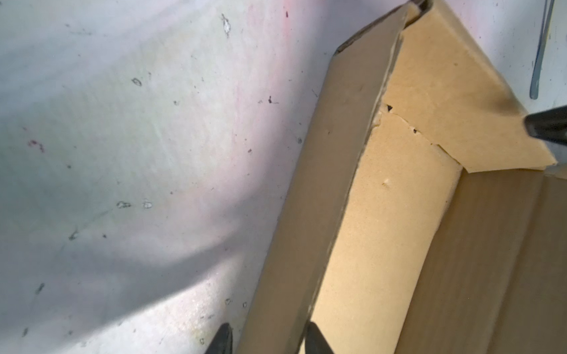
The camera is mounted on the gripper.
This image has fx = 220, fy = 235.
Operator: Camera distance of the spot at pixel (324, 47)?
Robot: The z-distance from the camera to the spot at pixel (324, 47) is 13.8 cm.
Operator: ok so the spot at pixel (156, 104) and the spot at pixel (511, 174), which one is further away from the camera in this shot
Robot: Given the spot at pixel (156, 104) and the spot at pixel (511, 174), the farther one from the lens is the spot at pixel (511, 174).
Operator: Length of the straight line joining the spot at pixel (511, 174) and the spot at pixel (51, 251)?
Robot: The spot at pixel (51, 251) lies at a distance from the spot at pixel (511, 174) of about 28.7 cm.
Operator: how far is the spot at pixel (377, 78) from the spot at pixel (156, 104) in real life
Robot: The straight-line distance between the spot at pixel (156, 104) and the spot at pixel (377, 78) is 9.3 cm.
